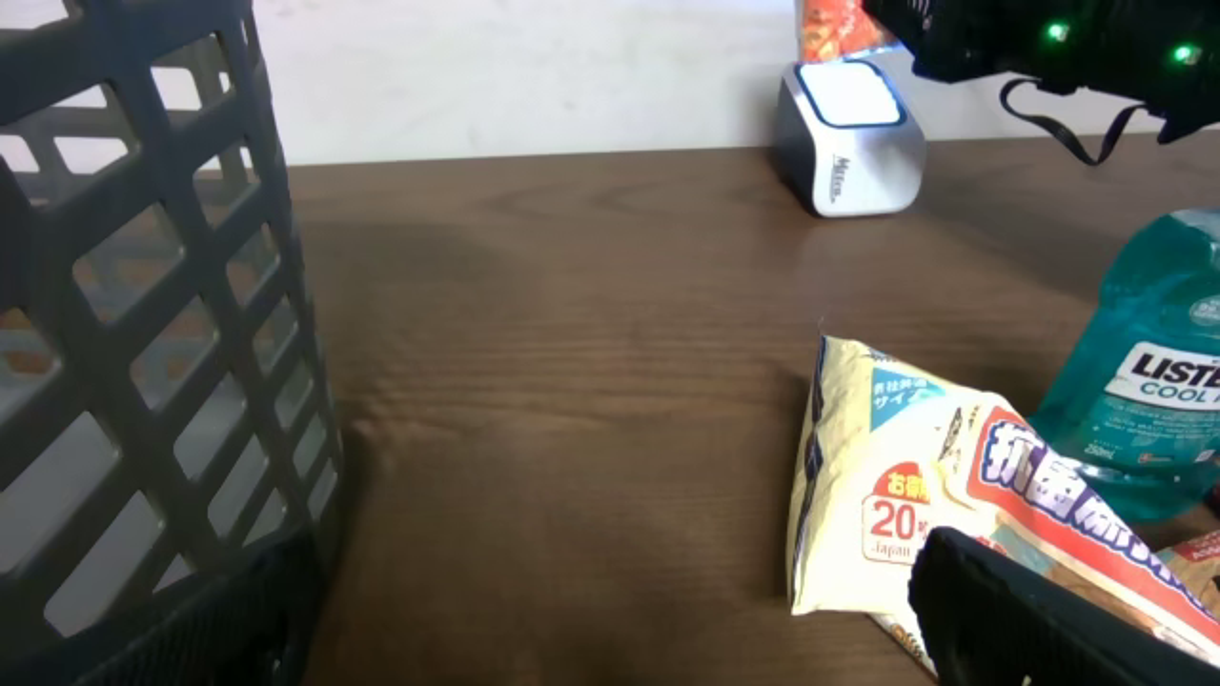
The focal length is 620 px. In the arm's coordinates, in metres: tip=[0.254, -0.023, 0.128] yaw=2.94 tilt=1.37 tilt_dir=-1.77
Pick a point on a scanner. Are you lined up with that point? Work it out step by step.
Scanner: pixel (853, 138)
Going straight down, the gripper lands: below the picture
Gap right in the picture ~ 0.172 m
Gap up in the picture ~ 0.384 m
Picture right, in the arm's axes = (cos(yaw), sin(yaw)) = (cos(2.94), sin(2.94)) = (-0.980, 0.200)
Picture up, in the arm's axes = (-sin(yaw), cos(yaw)) = (-0.200, -0.980)
Move = gap right * picture right + gap up * picture up = 0.172 * (-0.980, 0.200) + 0.384 * (-0.200, -0.980) = (-0.245, -0.342) m
Target = tip + move = (0.254, -0.023) + (-0.245, -0.342) = (0.009, -0.365) m
Length of the move = sqrt((-0.245)**2 + (-0.342)**2) = 0.421 m
Lined up (within 0.02 m)? 0.421 >= 0.02, so no
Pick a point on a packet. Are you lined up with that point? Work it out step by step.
Packet: pixel (833, 29)
Going straight down, the gripper lands: below the picture
Gap right in the picture ~ 0.144 m
Gap up in the picture ~ 0.391 m
Picture right, in the arm's axes = (cos(yaw), sin(yaw)) = (cos(2.94), sin(2.94)) = (-0.980, 0.200)
Picture up, in the arm's axes = (-sin(yaw), cos(yaw)) = (-0.200, -0.980)
Move = gap right * picture right + gap up * picture up = 0.144 * (-0.980, 0.200) + 0.391 * (-0.200, -0.980) = (-0.219, -0.354) m
Target = tip + move = (0.254, -0.023) + (-0.219, -0.354) = (0.035, -0.377) m
Length of the move = sqrt((-0.219)**2 + (-0.354)**2) = 0.416 m
Lined up (within 0.02 m)? 0.416 >= 0.02, so no
